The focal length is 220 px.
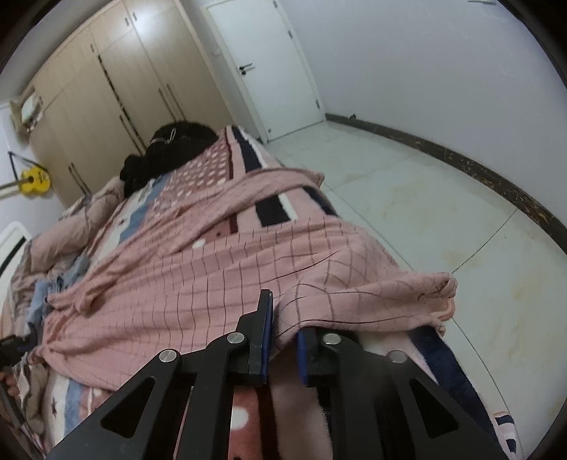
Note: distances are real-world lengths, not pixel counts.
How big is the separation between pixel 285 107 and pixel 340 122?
0.664 metres

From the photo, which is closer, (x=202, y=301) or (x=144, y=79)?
(x=202, y=301)

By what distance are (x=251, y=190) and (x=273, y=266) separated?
6.40 inches

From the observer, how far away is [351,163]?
1404mm

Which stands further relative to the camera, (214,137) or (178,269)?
(214,137)

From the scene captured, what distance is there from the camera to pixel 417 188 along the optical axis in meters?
0.983

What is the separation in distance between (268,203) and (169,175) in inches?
25.44

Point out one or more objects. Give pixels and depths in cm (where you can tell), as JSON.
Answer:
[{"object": "patterned blanket", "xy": [276, 205], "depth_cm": 28.1}, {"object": "wardrobe", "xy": [106, 92]}]

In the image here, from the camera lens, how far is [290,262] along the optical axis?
18.3 centimetres

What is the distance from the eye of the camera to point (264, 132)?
233.0 centimetres

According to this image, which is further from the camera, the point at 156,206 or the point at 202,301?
the point at 156,206

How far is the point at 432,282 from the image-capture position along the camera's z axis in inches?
5.28

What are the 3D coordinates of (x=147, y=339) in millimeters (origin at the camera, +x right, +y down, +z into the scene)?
(-132, 98, 173)

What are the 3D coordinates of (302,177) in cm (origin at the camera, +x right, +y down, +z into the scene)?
(3.7, -10.1, 33.7)

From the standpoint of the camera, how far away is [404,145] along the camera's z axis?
1.345 metres

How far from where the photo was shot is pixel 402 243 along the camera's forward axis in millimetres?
796

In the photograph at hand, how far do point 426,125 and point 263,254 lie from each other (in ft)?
4.888

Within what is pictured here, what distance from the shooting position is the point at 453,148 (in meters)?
0.916
